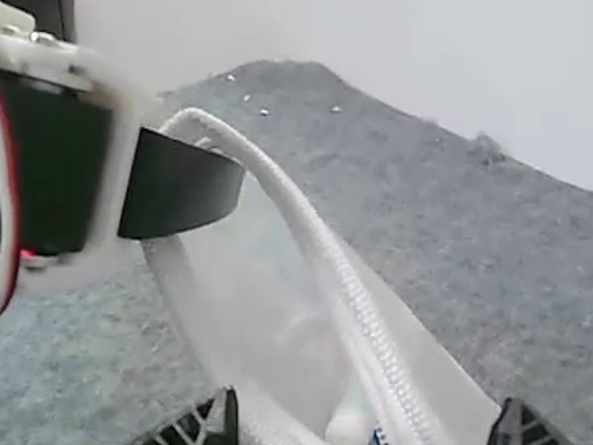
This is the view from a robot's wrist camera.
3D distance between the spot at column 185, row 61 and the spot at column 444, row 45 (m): 0.537
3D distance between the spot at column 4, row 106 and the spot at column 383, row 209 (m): 0.430
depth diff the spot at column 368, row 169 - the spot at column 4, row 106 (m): 0.473
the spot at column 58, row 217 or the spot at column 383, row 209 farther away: spot at column 383, row 209
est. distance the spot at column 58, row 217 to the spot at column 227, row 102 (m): 0.603
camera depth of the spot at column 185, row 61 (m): 1.100
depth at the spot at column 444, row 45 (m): 0.661
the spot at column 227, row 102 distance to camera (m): 0.728
